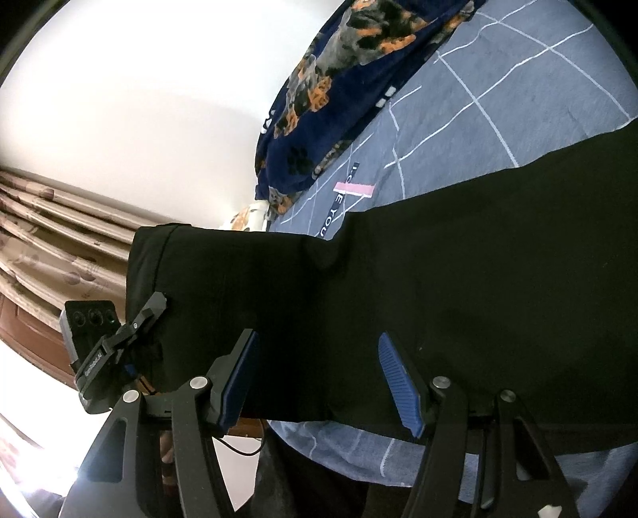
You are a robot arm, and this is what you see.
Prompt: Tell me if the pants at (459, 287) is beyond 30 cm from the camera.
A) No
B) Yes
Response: A)

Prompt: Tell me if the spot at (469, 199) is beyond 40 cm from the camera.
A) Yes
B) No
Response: B)

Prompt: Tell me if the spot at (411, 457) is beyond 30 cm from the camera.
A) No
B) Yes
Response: A)

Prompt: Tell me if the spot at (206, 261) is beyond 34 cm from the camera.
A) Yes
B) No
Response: B)

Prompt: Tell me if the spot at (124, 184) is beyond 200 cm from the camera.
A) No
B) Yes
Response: A)

